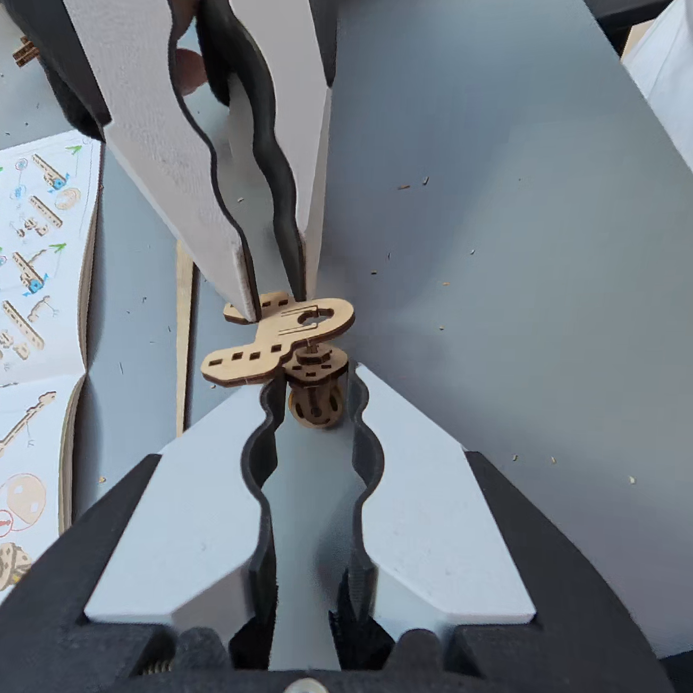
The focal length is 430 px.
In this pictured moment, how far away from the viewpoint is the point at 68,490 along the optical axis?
0.158 metres

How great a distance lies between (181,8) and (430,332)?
135 mm

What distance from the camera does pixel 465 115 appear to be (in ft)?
0.728

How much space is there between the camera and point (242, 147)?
17.7cm

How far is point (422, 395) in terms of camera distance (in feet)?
0.539

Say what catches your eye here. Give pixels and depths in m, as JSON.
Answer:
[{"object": "flat wooden plate", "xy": [278, 336], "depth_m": 0.134}, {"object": "small round wooden hub", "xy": [314, 394], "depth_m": 0.144}, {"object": "thin wooden strip", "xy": [183, 339], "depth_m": 0.184}, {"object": "grey desk", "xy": [527, 339], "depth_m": 0.170}]

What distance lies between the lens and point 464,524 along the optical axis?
2.95 inches

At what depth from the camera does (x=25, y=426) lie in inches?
6.55

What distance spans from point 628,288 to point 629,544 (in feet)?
0.308

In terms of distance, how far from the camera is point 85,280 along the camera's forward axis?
20.3cm

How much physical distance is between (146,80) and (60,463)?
135mm

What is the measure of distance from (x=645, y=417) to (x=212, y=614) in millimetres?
154

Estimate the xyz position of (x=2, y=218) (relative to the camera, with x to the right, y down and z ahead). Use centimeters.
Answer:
(-18.7, -6.7, 23.3)

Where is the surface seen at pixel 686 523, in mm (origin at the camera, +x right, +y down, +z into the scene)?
(107, 57, 136)

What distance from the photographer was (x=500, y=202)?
0.198 m
